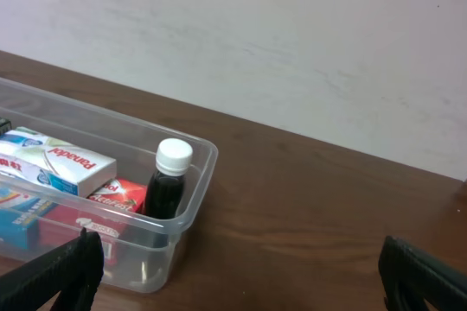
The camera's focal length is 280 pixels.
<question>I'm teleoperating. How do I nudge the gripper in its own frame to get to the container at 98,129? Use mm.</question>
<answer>left 153 millimetres, down 28 millimetres, forward 210 millimetres</answer>
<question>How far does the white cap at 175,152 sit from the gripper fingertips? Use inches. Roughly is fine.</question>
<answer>6 inches</answer>
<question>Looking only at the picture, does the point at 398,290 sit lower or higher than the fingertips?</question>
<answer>lower</answer>
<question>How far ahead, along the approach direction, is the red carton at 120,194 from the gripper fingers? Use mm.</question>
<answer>163 millimetres</answer>
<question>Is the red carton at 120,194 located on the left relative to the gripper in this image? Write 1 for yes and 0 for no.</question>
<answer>1</answer>
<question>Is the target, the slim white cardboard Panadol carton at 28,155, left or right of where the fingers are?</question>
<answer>left</answer>
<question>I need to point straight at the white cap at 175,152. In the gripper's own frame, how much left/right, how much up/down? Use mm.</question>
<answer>left 55 millimetres, down 25 millimetres</answer>
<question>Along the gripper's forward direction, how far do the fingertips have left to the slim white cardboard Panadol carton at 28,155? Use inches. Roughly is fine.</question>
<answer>6 inches</answer>
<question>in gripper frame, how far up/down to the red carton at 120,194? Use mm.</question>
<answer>down 81 millimetres</answer>
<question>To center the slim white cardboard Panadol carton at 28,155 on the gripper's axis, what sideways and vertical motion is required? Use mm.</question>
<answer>left 198 millimetres, down 37 millimetres</answer>
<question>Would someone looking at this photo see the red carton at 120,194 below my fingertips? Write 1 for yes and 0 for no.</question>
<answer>0</answer>
